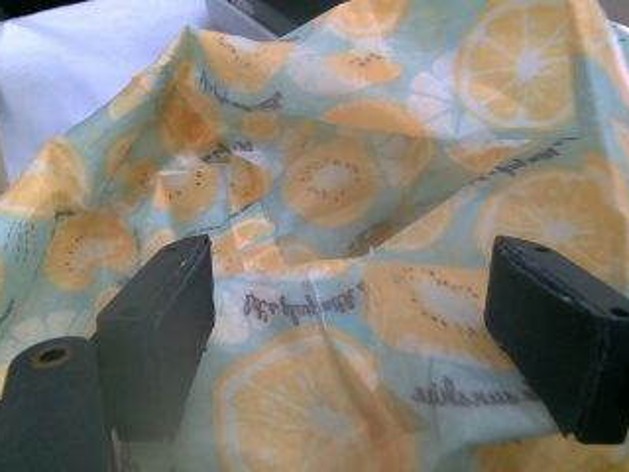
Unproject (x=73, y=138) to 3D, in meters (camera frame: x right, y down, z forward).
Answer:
(-0.101, -0.041, 0.178)

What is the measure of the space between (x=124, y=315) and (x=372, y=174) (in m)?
0.139

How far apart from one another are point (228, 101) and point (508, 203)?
12.7cm

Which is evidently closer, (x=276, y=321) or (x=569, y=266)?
(x=569, y=266)

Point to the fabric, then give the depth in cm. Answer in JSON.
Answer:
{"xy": [339, 197], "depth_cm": 19.1}

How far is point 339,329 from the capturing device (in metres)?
0.113

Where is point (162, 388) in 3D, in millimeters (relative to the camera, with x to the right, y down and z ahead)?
(-25, 25, 71)

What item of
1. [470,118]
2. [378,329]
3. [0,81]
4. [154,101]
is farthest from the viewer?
[0,81]

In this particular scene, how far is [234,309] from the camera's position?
0.372ft

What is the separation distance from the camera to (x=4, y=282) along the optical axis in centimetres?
15.7

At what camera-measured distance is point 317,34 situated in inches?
7.27

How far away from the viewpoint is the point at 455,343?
10.2 cm

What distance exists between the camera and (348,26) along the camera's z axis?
0.600 ft

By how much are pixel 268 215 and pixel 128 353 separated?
0.133 m

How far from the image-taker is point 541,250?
93mm

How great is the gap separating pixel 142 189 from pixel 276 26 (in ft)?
0.642

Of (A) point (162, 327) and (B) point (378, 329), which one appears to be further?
(B) point (378, 329)

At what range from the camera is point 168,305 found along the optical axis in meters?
0.072
